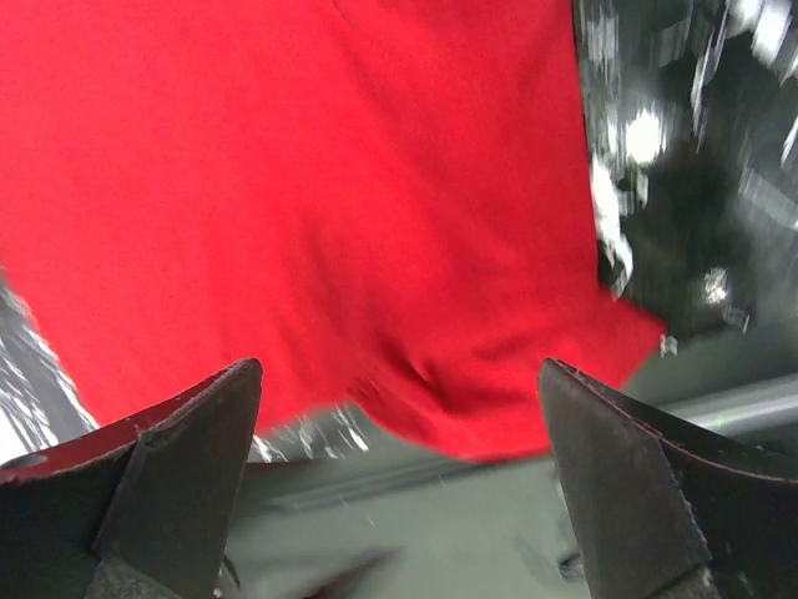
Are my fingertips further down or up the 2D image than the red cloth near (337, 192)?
Down.
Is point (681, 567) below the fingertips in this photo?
Yes.
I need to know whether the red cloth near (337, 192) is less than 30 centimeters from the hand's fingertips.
Yes.
